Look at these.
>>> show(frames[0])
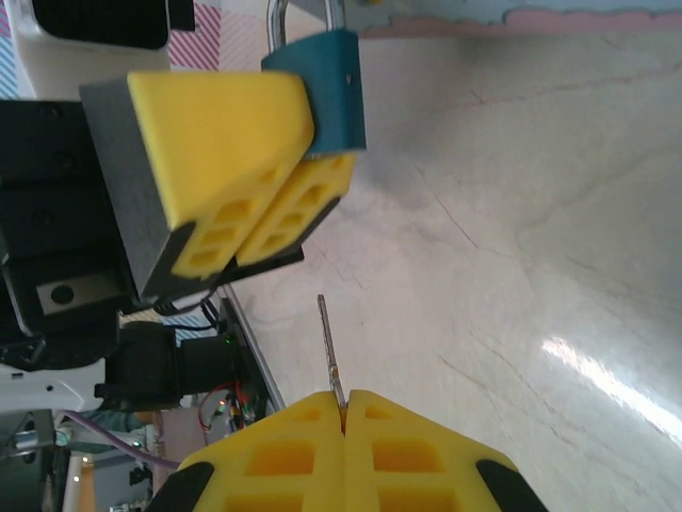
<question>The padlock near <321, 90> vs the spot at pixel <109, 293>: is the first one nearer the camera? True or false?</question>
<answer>true</answer>
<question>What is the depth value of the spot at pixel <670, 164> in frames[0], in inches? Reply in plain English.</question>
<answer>The scene depth at the spot at pixel <670, 164> in frames[0] is 3.8 inches.</answer>
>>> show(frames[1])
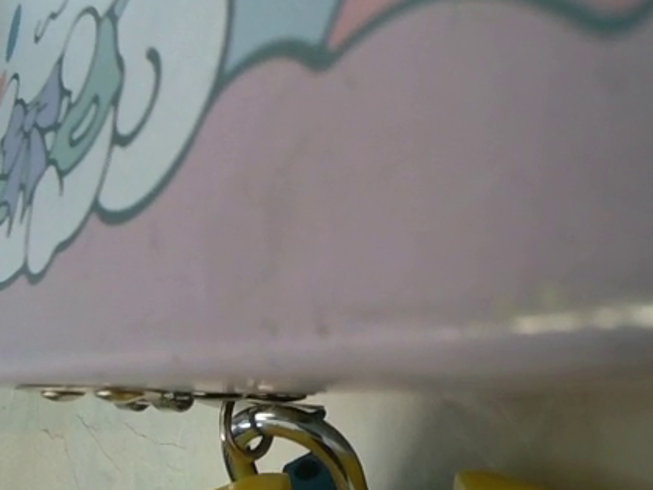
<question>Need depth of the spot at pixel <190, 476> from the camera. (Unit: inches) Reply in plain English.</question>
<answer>The camera is separated from the spot at pixel <190, 476> by 6.8 inches.</answer>
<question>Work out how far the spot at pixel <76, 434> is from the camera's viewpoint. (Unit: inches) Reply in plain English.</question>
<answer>From where the picture was taken, the spot at pixel <76, 434> is about 9.6 inches away.</answer>
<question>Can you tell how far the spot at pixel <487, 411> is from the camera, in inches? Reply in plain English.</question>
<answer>From where the picture was taken, the spot at pixel <487, 411> is about 4.1 inches away.</answer>
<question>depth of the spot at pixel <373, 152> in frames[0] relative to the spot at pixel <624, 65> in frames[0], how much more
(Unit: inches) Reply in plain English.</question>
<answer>The front-to-back separation from the spot at pixel <624, 65> in frames[0] back to the spot at pixel <373, 152> in frames[0] is 4.3 inches.</answer>
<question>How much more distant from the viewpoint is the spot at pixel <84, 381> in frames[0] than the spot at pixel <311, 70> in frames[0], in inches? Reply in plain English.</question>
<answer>The range offset of the spot at pixel <84, 381> in frames[0] beyond the spot at pixel <311, 70> in frames[0] is 11.5 inches.</answer>
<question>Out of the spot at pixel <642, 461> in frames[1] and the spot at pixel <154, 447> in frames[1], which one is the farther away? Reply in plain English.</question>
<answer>Between the spot at pixel <642, 461> in frames[1] and the spot at pixel <154, 447> in frames[1], the one lying at greater depth is the spot at pixel <154, 447> in frames[1].</answer>
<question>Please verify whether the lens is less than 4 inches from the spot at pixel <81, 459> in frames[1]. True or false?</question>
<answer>false</answer>
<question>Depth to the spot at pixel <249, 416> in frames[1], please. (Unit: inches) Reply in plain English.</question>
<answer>By my estimate, the spot at pixel <249, 416> in frames[1] is 3.5 inches from the camera.</answer>
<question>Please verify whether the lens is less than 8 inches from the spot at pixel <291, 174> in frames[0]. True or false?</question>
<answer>true</answer>
